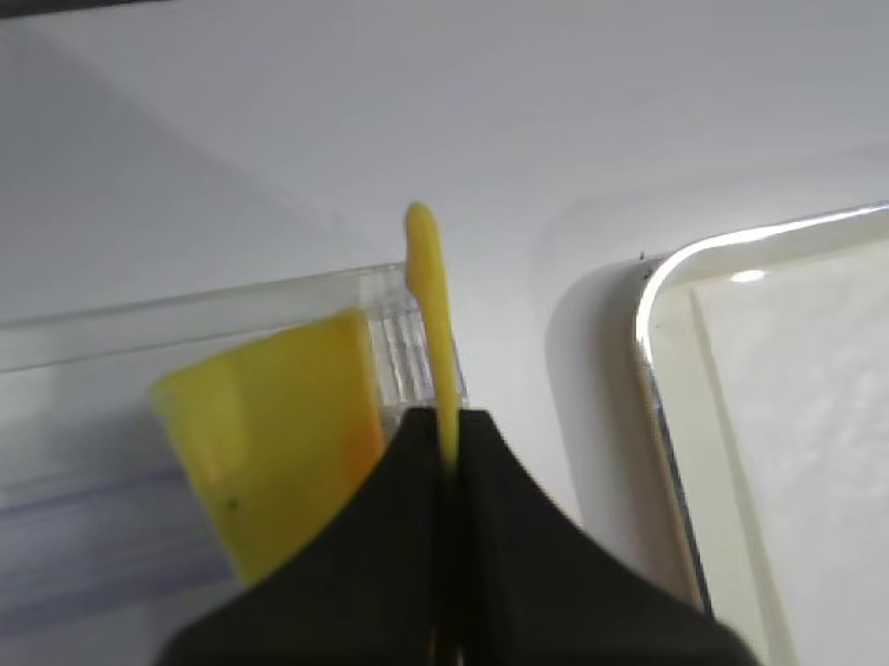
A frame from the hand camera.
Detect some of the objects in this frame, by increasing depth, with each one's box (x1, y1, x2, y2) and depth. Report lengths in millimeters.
yellow sponge: [153, 311, 383, 584]; 135 mm
clear plastic container: [0, 265, 433, 666]; 193 mm
white tray: [635, 204, 889, 666]; 228 mm

